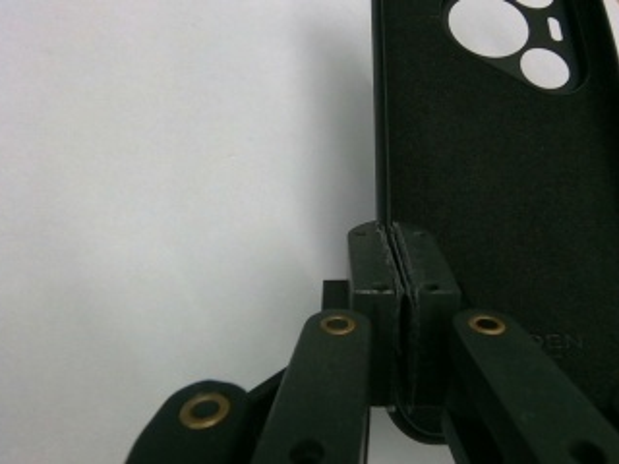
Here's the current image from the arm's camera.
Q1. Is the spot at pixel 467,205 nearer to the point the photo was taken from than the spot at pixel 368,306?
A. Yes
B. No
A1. B

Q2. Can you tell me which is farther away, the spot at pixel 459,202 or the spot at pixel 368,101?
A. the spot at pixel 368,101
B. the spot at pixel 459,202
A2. A

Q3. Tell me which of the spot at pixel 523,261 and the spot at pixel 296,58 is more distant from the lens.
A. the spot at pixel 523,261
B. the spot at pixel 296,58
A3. B

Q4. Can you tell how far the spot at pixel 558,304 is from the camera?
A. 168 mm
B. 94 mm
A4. B

